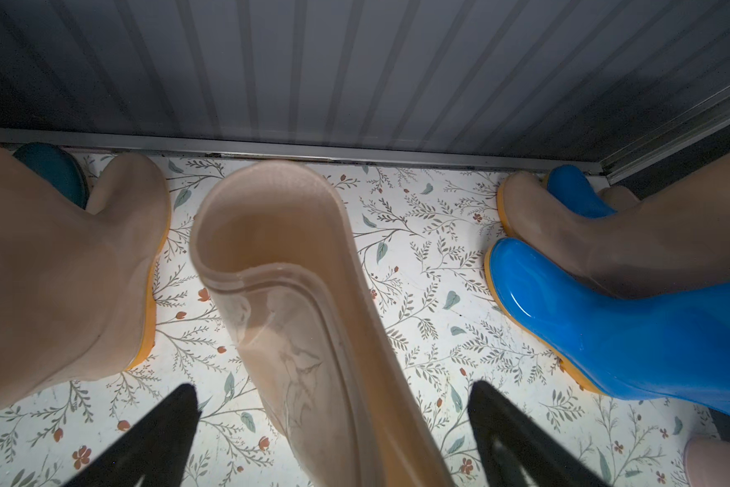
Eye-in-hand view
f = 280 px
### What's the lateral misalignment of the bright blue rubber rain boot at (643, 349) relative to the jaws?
Right 32.2 cm.

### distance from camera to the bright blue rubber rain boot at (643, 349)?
Approximately 28.7 cm.

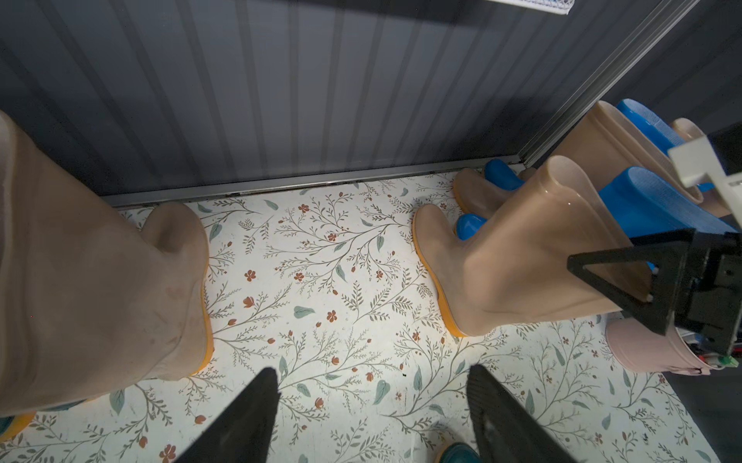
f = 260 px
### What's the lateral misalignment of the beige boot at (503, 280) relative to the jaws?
Right 17.4 cm.

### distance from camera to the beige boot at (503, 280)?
Approximately 33.9 cm.

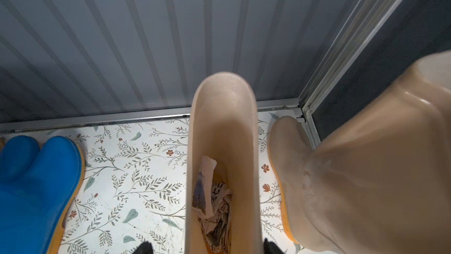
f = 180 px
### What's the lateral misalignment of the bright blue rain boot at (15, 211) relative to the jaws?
Left 28.9 cm.

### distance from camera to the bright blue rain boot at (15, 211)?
Approximately 26.2 cm.

